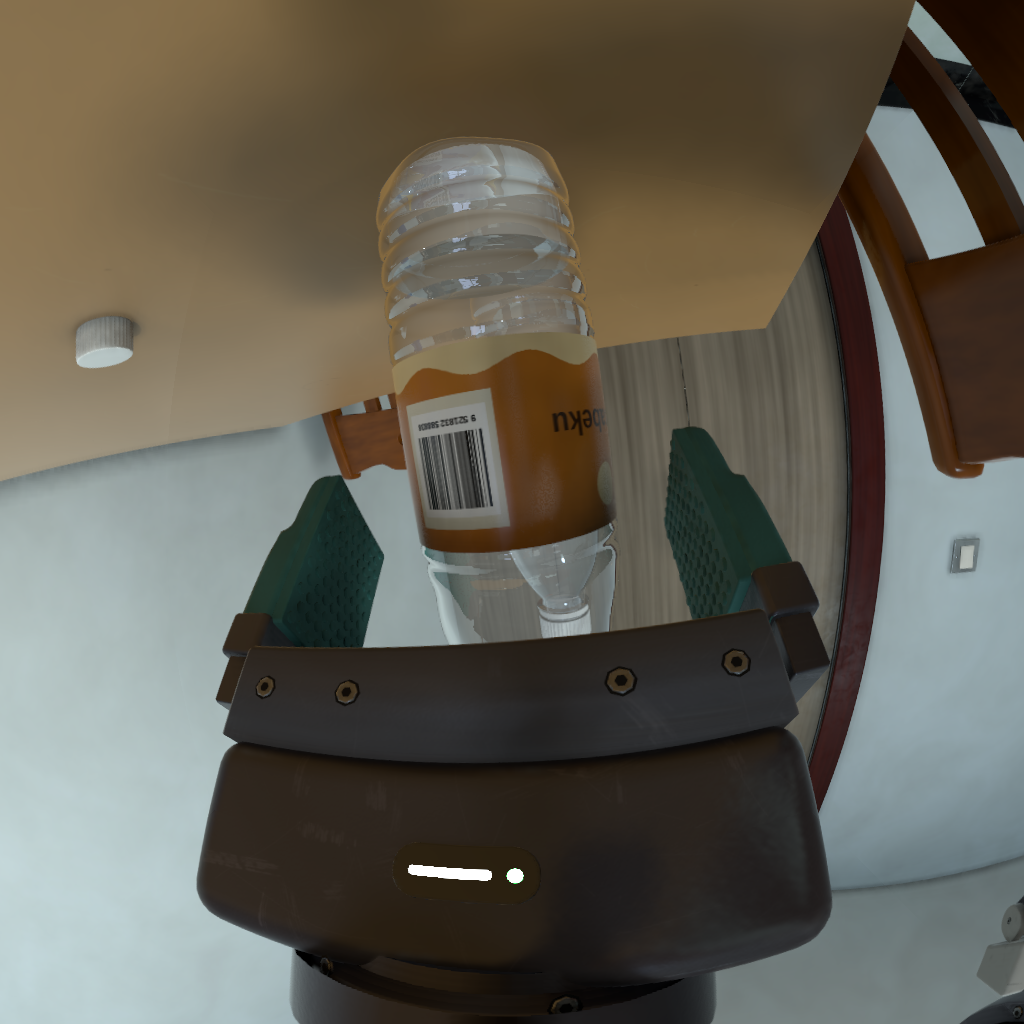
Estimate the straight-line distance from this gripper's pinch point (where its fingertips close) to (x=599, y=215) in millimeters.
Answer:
131

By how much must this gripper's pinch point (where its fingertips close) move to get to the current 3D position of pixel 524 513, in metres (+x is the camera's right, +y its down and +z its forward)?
(0.004, 0.004, -0.025)

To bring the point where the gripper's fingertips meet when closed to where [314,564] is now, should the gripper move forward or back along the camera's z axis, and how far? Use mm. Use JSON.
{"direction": "back", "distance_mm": 28}

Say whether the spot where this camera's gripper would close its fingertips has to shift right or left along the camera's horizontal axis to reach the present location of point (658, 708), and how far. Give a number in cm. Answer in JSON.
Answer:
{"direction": "right", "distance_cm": 2.1}

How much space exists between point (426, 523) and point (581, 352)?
6.2 cm

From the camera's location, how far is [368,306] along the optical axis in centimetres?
23.8

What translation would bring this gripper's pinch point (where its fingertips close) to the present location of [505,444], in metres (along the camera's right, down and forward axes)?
(-0.001, -0.012, -0.028)

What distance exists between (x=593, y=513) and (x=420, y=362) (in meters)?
0.059

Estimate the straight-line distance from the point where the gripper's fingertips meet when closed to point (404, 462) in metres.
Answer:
0.732

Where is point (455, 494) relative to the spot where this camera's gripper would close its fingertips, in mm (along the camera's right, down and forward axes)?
(-13, -1, -22)

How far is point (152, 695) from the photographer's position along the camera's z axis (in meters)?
0.552

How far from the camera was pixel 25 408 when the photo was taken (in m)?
0.169

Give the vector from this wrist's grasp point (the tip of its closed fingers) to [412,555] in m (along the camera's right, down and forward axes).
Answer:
(-0.284, 0.128, 1.105)

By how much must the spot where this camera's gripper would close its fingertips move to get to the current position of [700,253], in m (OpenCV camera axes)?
(0.107, -0.142, 0.072)

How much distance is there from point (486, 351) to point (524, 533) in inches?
1.76

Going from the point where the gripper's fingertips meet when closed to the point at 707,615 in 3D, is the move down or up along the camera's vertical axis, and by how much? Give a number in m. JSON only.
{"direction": "down", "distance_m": 0.028}

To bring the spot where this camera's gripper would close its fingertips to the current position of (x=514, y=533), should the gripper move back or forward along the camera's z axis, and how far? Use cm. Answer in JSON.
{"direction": "back", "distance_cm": 2.4}

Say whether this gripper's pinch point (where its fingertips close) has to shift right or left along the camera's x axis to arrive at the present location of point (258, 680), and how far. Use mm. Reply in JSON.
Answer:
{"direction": "left", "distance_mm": 46}

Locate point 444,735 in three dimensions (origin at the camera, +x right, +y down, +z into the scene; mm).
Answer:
(-10, 32, 57)

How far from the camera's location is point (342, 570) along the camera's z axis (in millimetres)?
117
